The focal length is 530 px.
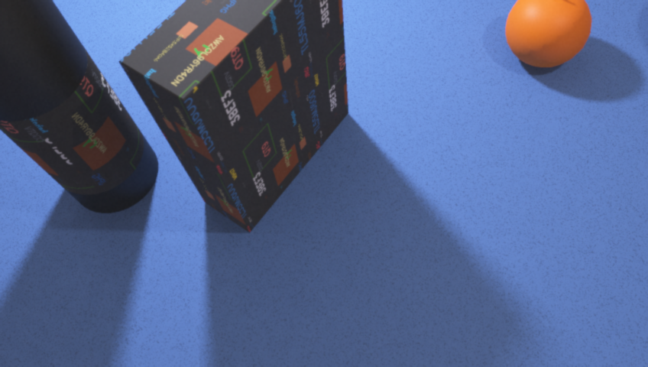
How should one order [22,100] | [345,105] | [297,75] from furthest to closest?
[345,105]
[297,75]
[22,100]

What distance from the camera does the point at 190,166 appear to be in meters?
0.433

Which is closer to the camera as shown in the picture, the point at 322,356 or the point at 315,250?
the point at 322,356

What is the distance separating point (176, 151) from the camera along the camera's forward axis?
0.425 m

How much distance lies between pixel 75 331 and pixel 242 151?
225 mm

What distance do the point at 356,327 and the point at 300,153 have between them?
0.166 metres

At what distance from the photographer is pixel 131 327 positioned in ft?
1.508

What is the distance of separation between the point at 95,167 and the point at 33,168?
0.145 metres

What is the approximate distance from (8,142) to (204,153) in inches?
12.40

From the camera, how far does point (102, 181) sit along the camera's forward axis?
1.532 ft

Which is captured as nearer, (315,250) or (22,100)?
(22,100)

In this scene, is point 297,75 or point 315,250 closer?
point 297,75

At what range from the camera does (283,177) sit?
1.623ft

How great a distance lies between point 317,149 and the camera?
0.528 metres

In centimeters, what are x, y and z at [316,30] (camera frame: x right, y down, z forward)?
(-0.6, -11.8, 40.7)

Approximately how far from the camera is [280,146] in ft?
1.493

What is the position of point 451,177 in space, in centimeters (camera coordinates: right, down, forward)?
(12.2, -0.6, 50.6)

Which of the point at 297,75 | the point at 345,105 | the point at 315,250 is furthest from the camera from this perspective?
the point at 345,105

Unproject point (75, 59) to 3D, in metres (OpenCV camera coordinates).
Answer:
(-0.180, -0.090, 0.382)

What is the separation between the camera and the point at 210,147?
366 millimetres

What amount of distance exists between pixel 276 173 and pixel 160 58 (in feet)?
0.559

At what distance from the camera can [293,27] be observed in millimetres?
377

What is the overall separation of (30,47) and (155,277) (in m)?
0.225
